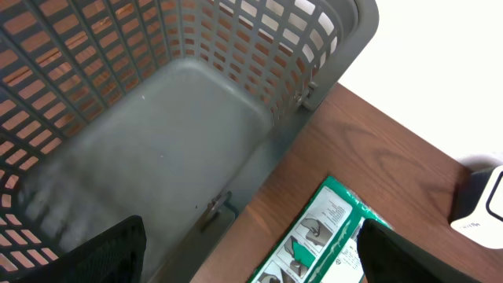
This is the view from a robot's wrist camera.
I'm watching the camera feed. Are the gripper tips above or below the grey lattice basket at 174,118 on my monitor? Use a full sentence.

The gripper tips appear below the grey lattice basket at 174,118 in the photo.

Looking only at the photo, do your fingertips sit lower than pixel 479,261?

No.

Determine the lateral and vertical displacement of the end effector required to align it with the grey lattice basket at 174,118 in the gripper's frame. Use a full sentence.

To center the grey lattice basket at 174,118 on the tool axis, the gripper moves 0.143 m to the left and 0.091 m down.

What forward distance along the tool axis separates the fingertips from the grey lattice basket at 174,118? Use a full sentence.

Along the tool axis, the grey lattice basket at 174,118 sits beyond the tool tip by 0.358 m.

